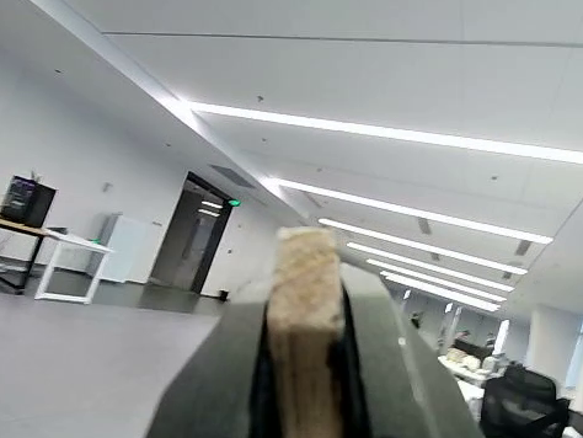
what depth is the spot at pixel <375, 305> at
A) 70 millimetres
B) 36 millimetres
A)
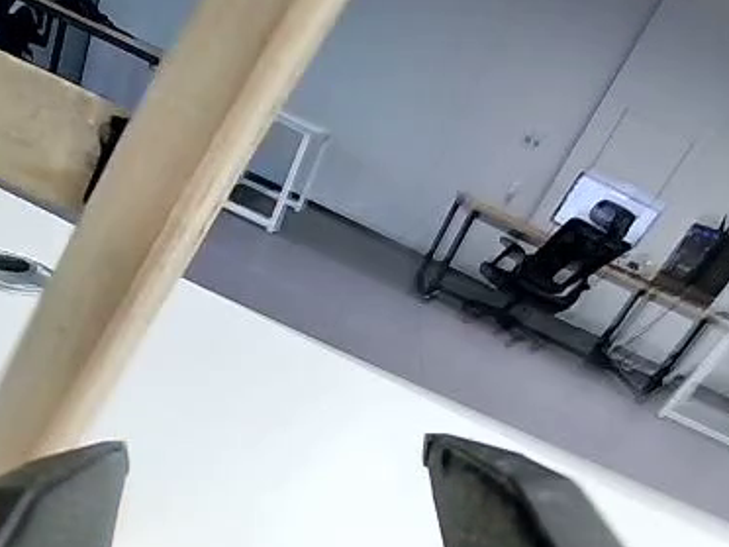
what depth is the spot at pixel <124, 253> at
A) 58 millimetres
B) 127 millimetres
B)
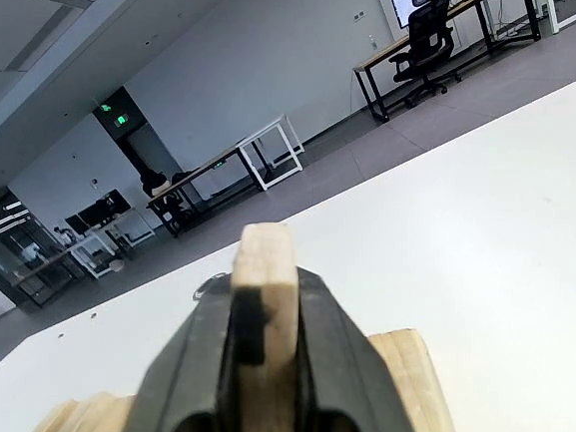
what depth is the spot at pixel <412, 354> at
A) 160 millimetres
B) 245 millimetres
A)
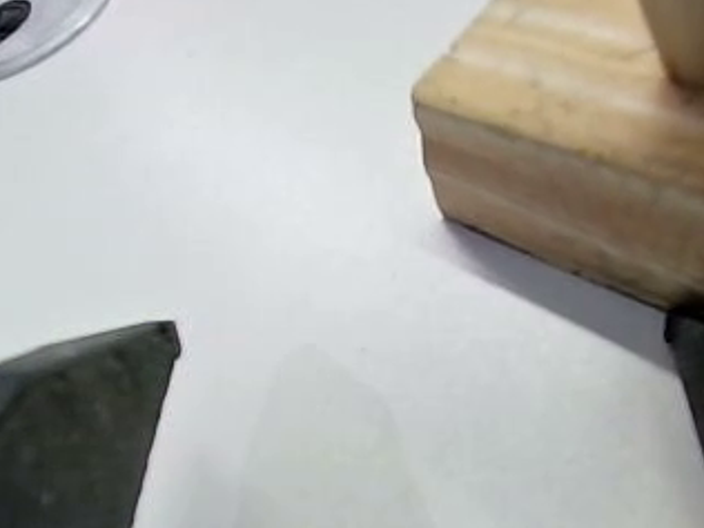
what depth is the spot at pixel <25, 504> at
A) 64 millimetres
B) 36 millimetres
A)
